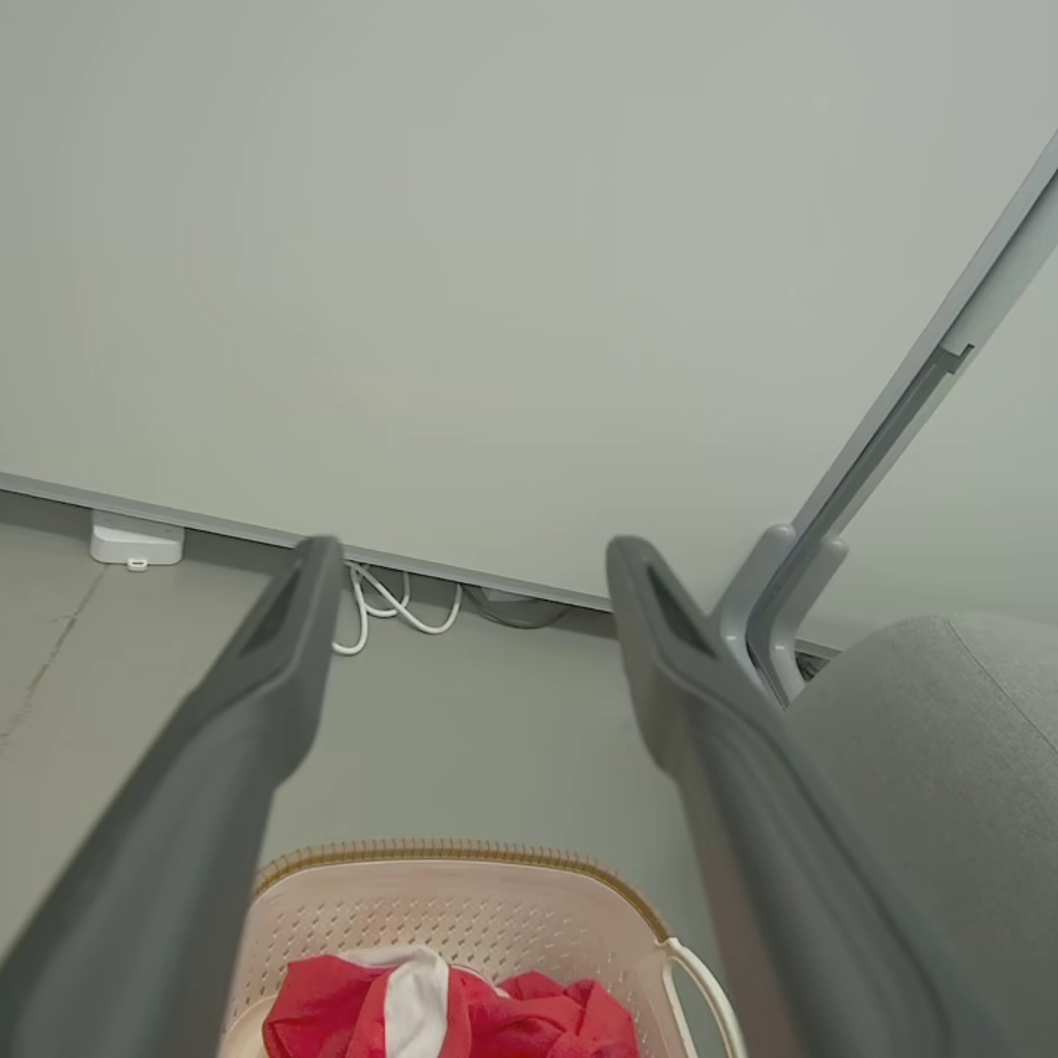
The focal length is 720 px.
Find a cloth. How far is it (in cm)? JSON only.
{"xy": [373, 1004], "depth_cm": 36.6}
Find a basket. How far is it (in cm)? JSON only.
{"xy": [517, 908], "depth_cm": 49.0}
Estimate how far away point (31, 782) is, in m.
0.55
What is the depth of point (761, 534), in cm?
86.3
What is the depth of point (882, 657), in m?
0.60
